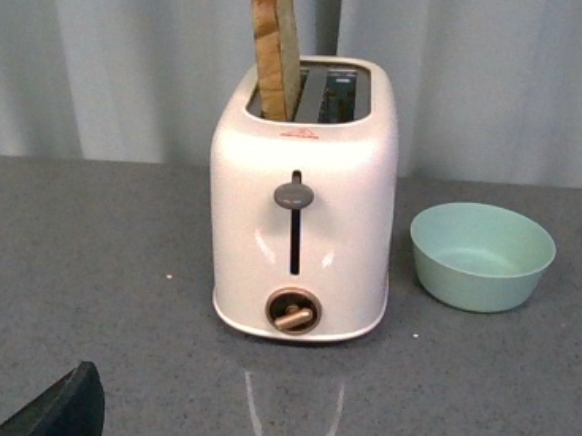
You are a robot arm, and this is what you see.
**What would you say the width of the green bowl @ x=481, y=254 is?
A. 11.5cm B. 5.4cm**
A

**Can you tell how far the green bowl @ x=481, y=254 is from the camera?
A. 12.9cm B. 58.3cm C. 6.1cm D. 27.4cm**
B

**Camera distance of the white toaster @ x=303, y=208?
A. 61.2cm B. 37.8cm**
B

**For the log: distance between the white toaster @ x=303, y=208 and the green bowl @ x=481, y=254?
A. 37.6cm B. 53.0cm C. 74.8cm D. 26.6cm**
D

